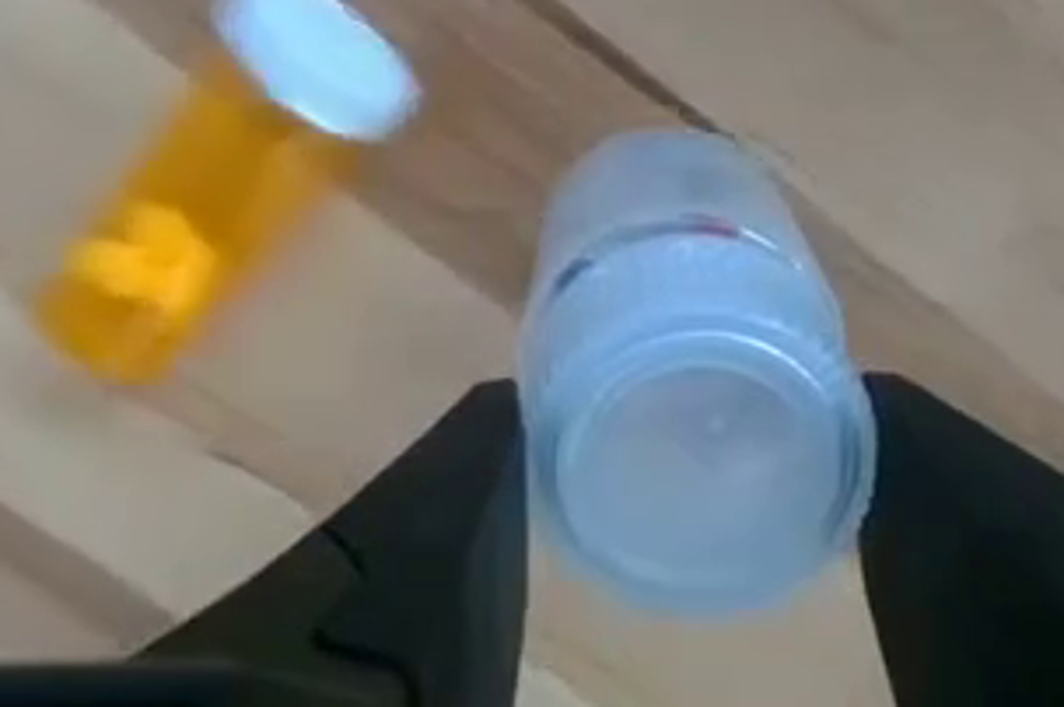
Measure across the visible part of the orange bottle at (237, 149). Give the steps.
Real span ≈ 6.9 cm
Edges: (68, 352), (353, 11)
Apparent span = √((353 - 68)² + (352 - 11)²) = 444 px
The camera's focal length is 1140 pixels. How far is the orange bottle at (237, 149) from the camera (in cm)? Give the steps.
Distance = focal length × real span / apparent span = 1140 × 6.9 / 444 = 17.7 cm
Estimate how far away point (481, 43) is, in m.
0.171
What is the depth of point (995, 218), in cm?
17.6
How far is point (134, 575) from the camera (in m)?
0.209
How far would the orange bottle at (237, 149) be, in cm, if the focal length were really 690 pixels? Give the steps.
Distance = focal length × real span / apparent span = 690 × 6.9 / 444 = 10.7 cm
